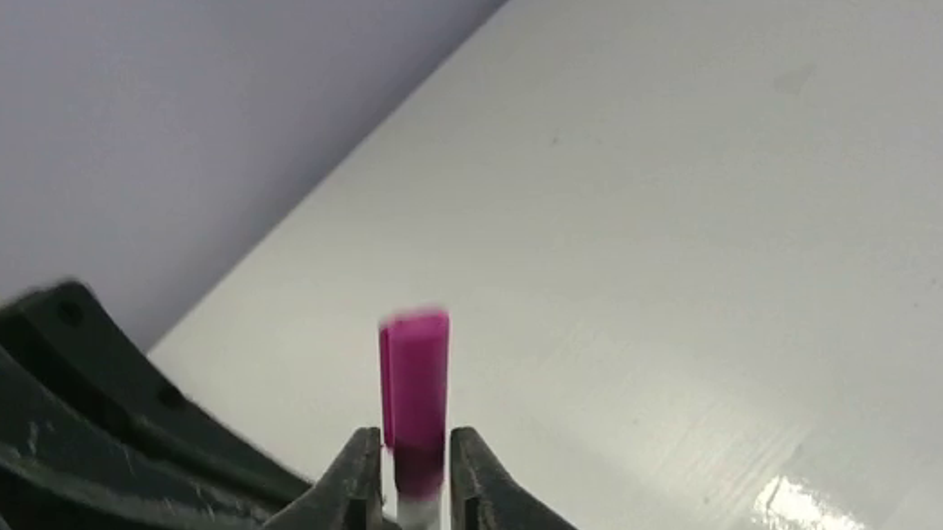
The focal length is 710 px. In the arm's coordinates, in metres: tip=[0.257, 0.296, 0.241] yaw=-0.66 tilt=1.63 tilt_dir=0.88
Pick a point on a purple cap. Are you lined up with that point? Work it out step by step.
Purple cap: at (415, 338)
Spot straight below the gripper: (415, 441)
Error right in the image ≈ 0.014 m
Error up in the image ≈ 0.002 m
Image right, in the arm's axes = (cos(yaw), sin(yaw)) = (cos(-0.66), sin(-0.66)) = (0.790, -0.613)
Image up, in the arm's axes = (-sin(yaw), cos(yaw)) = (0.613, 0.790)
Move = error right × image right + error up × image up = 0.014 × (0.790, -0.613) + 0.002 × (0.613, 0.790) = (0.012, -0.007) m
Goal = tip + move = (0.257, 0.296) + (0.012, -0.007) = (0.269, 0.289) m
Distance to move = √(0.012² + (-0.007)²) = 0.014 m
Lined up (within 0.02 m)? 0.014 < 0.02, so yes
